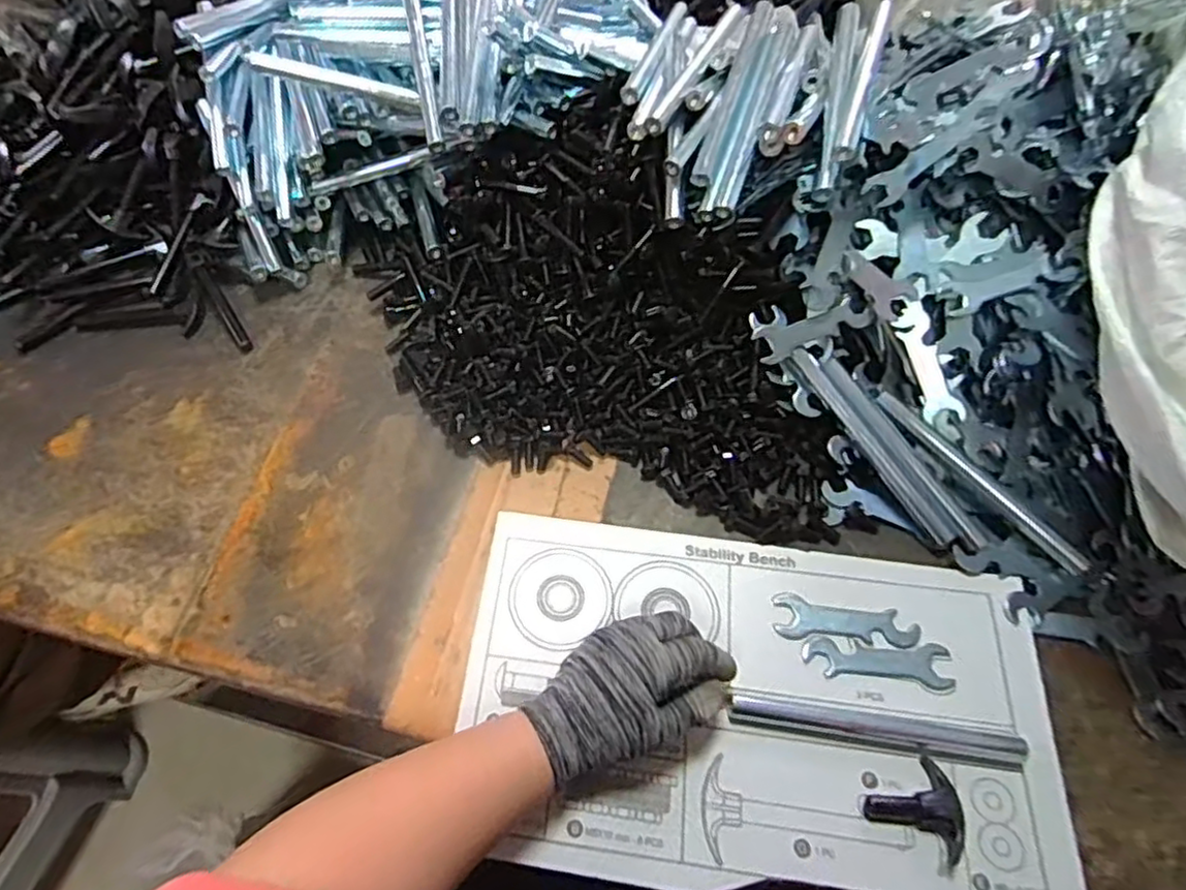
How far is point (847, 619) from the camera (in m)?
0.48
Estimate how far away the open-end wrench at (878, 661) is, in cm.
47.0
